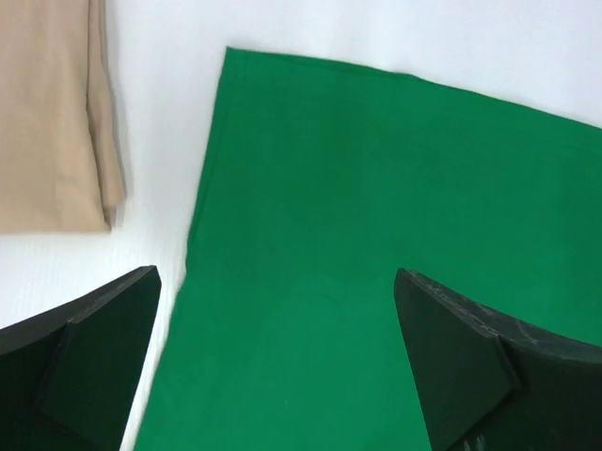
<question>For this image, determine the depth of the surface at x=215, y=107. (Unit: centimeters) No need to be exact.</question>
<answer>30 centimeters</answer>
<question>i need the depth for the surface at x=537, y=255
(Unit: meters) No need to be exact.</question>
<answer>0.32 meters</answer>
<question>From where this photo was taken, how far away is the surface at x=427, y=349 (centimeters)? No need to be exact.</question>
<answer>12 centimeters</answer>
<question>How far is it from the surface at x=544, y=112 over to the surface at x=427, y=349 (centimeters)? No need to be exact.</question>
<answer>27 centimeters</answer>
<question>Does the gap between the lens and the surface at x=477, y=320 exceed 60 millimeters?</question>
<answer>yes</answer>
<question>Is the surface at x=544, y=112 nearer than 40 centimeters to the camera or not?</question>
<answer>yes</answer>
